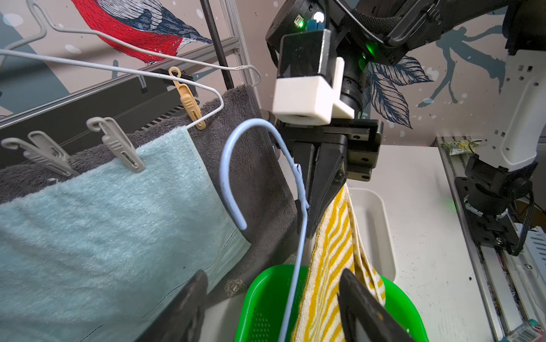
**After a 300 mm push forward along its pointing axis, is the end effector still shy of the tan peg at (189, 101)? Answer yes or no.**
no

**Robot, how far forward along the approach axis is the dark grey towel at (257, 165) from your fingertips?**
Counting only the direction the gripper points, the dark grey towel at (257, 165) is ahead of the jaw tips by 231 mm.

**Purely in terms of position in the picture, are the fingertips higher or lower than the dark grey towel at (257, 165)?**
In the picture, the fingertips appear lower than the dark grey towel at (257, 165).

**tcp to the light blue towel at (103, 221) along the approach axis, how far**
Looking down the gripper's axis, the fingertips are behind the light blue towel at (103, 221) by 103 mm.

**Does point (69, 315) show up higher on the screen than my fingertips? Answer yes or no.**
No.

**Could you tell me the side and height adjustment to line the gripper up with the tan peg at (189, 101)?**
The in-plane displacement between the gripper axis and the tan peg at (189, 101) amounts to 100 mm left and 49 mm up.

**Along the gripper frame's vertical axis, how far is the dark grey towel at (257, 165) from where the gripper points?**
In gripper coordinates, the vertical correction needed to align with the dark grey towel at (257, 165) is 57 mm down.

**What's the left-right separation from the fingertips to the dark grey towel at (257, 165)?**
For the fingers to line up with the dark grey towel at (257, 165), the hand should shift 24 mm left.

